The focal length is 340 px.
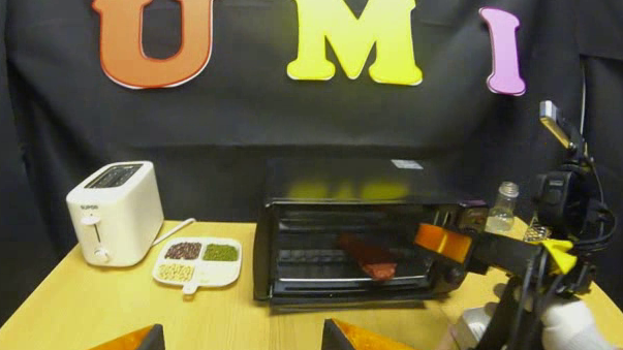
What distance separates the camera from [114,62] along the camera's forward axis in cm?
59.3

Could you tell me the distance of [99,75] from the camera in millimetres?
592

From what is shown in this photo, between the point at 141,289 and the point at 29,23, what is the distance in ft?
2.349

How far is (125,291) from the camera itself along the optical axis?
436 mm

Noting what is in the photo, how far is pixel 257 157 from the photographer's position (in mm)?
726

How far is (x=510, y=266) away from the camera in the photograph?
0.842 feet

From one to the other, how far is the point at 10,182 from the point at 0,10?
0.476m

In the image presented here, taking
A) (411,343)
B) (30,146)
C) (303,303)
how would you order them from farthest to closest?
(30,146), (303,303), (411,343)

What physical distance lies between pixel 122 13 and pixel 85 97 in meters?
0.236

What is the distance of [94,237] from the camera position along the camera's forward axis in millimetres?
459

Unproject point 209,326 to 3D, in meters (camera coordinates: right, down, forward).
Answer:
(-0.133, 0.238, 0.394)

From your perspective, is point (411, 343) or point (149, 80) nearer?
point (411, 343)

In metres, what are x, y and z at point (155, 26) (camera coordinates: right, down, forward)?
(-0.324, -0.383, 0.601)

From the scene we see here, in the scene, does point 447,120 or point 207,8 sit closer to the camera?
point 207,8

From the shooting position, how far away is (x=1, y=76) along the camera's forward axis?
1.483 ft

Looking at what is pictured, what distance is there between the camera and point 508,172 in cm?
87.9

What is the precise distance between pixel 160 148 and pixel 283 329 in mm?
510

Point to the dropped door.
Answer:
(352, 320)
